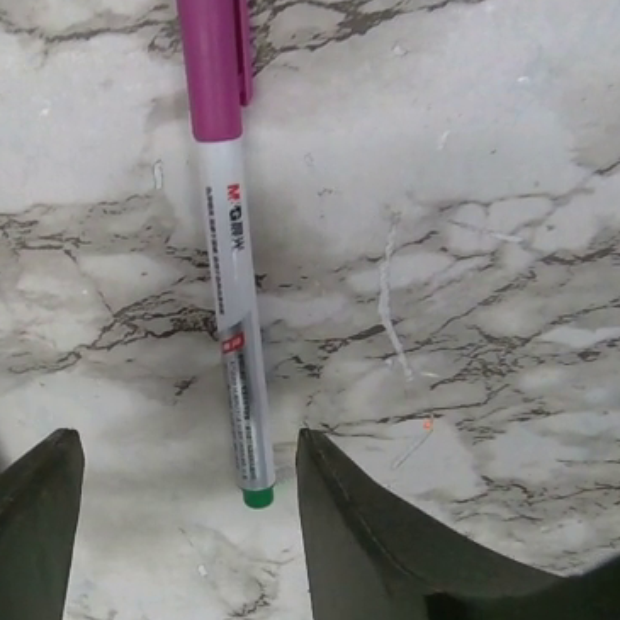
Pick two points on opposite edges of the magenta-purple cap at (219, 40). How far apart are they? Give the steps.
Real size ≈ 1.4 cm
Edge pixels: (183, 43), (249, 38)
Size in pixels = √((249 − 183)² + (43 − 38)²) = 66 px
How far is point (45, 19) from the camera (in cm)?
14.4
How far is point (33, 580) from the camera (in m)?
0.109
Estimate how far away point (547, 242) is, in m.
0.155
